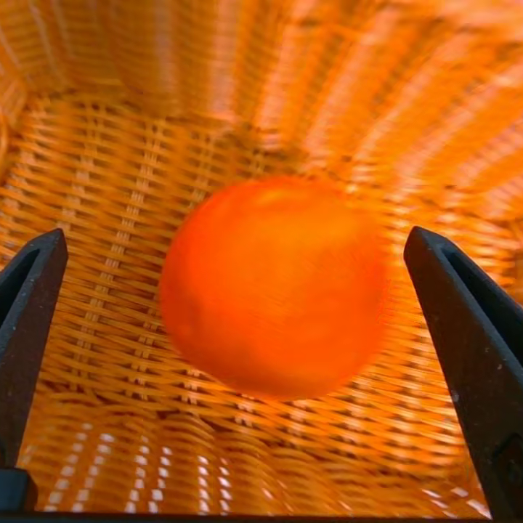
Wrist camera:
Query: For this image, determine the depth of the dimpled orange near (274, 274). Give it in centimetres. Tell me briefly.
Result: The z-distance from the camera to the dimpled orange near (274, 274) is 13.5 centimetres.
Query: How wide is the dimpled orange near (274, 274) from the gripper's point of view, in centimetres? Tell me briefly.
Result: To fit around the dimpled orange near (274, 274), the fingers should spread 6.9 centimetres.
